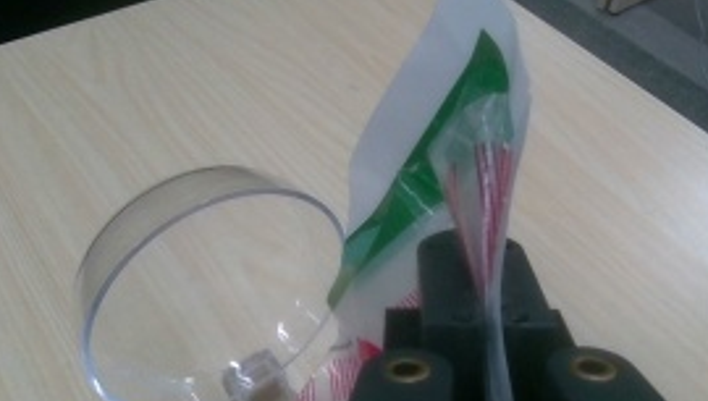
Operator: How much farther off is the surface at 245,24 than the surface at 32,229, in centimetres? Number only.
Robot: 13.7
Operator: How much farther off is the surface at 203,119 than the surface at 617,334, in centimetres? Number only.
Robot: 10.2
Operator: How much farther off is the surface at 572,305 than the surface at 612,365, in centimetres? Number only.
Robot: 26.6
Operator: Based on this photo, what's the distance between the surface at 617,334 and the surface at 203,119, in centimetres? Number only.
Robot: 31.2
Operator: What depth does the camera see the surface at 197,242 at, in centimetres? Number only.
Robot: 35.3
